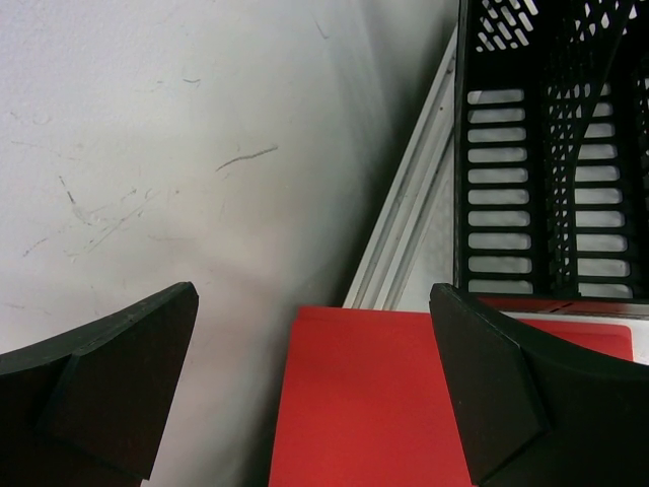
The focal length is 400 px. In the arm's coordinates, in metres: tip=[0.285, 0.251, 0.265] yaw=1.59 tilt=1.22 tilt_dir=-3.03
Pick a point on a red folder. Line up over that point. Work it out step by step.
Red folder: at (385, 406)
Where the gripper would land: (390, 346)
Error right in the picture ≈ -0.007 m
Error up in the picture ≈ -0.056 m
Picture right, in the arm's axes = (cos(yaw), sin(yaw)) = (cos(1.59), sin(1.59)) = (-0.019, 1.000)
Picture up, in the arm's axes = (-sin(yaw), cos(yaw)) = (-1.000, -0.019)
Move = error right × picture right + error up × picture up = -0.007 × (-0.019, 1.000) + (-0.056) × (-1.000, -0.019) = (0.056, -0.006) m
Goal = tip + move = (0.285, 0.251) + (0.056, -0.006) = (0.341, 0.245) m
Distance to move = √(0.056² + (-0.006)²) = 0.056 m
Lined up to begin with (within 0.02 m)? 0.056 ≥ 0.02, so no
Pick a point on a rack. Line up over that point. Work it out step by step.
Rack: at (548, 152)
Where the gripper would land: (390, 346)
Error right in the picture ≈ 0.165 m
Error up in the picture ≈ 0.176 m
Picture right, in the arm's axes = (cos(yaw), sin(yaw)) = (cos(1.59), sin(1.59)) = (-0.019, 1.000)
Picture up, in the arm's axes = (-sin(yaw), cos(yaw)) = (-1.000, -0.019)
Move = error right × picture right + error up × picture up = 0.165 × (-0.019, 1.000) + 0.176 × (-1.000, -0.019) = (-0.179, 0.162) m
Goal = tip + move = (0.285, 0.251) + (-0.179, 0.162) = (0.106, 0.413) m
Distance to move = √((-0.179)² + 0.162²) = 0.241 m
Lined up to begin with (within 0.02 m)? 0.241 ≥ 0.02, so no
